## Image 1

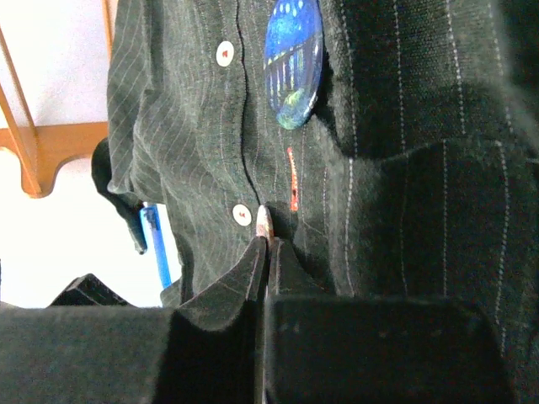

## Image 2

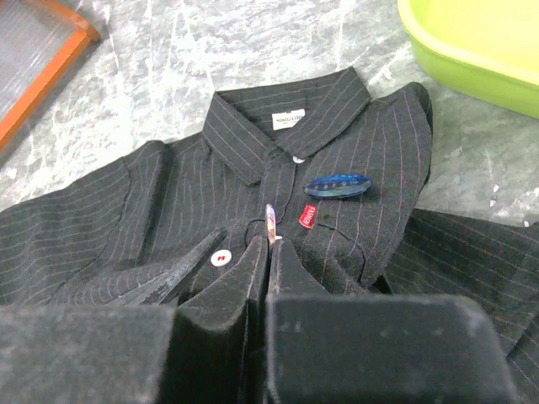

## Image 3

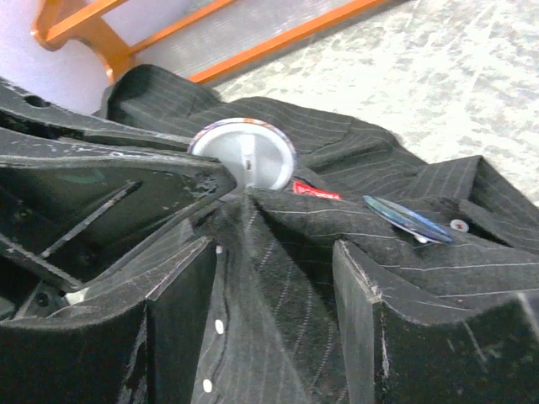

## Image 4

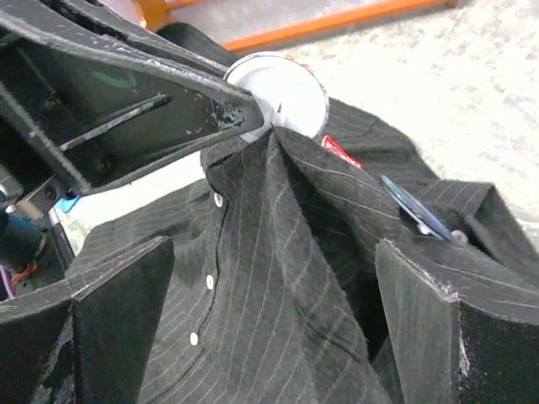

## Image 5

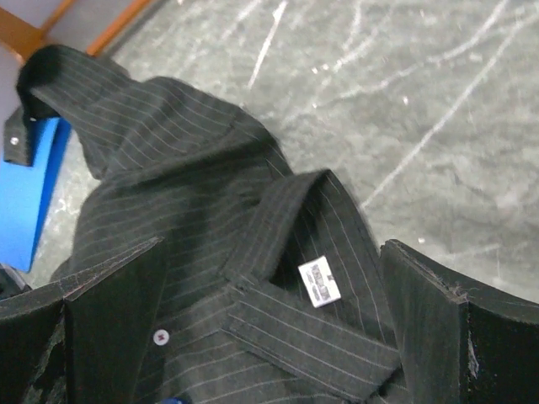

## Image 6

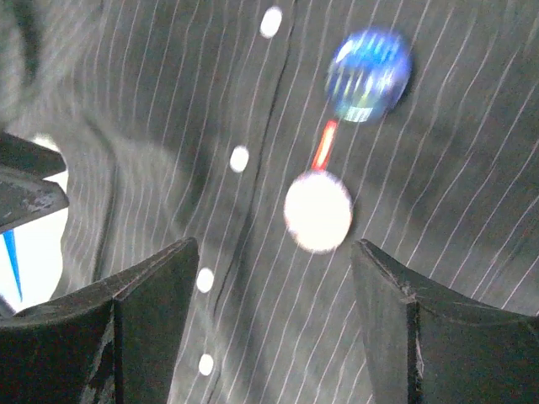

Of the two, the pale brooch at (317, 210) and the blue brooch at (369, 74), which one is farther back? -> the pale brooch
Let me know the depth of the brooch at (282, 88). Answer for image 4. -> approx. 137 mm
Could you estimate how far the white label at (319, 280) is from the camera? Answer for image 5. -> approx. 267 mm
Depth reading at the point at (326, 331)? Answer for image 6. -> approx. 216 mm
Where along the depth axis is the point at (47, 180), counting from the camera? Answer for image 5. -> approx. 541 mm
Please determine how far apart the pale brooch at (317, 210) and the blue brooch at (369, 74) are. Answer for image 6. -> approx. 77 mm
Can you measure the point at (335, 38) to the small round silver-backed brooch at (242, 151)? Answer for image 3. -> approx. 423 mm
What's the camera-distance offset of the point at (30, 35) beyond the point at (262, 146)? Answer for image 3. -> approx. 461 mm
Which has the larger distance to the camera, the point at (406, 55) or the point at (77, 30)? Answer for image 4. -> the point at (406, 55)
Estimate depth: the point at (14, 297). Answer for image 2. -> approx. 365 mm
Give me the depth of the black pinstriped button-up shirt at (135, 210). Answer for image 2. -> approx. 368 mm
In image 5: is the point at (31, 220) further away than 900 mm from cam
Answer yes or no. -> no
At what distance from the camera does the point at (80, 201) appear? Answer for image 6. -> approx. 353 mm
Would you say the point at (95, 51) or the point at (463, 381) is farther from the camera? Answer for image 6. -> the point at (95, 51)
